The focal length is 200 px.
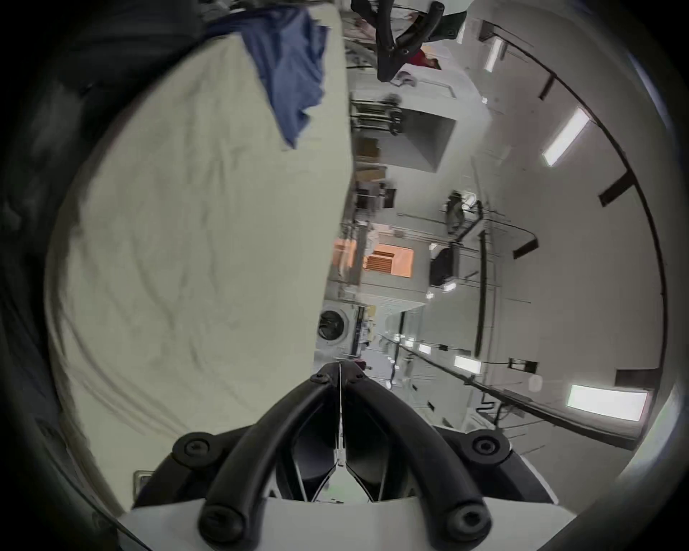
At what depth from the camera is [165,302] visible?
208mm

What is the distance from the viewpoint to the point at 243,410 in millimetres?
425

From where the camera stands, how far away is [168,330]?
0.702ft

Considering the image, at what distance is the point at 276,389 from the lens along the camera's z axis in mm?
660

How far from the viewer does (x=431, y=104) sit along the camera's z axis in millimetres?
3088

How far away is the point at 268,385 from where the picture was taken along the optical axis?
0.592 m

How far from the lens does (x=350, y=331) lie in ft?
7.557

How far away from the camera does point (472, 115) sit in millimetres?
3006
